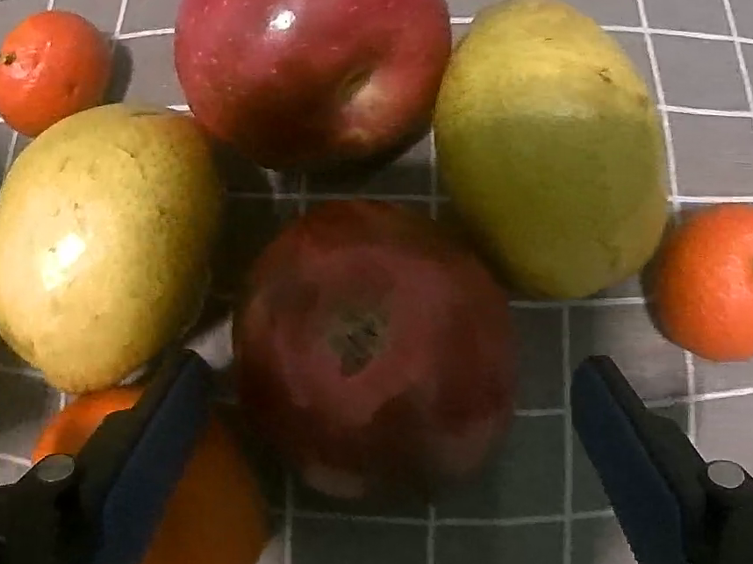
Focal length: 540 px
How wide is the dark red apple at (373, 331), for grasping purposes? Reply in plain English.
=> Just about 59 mm.
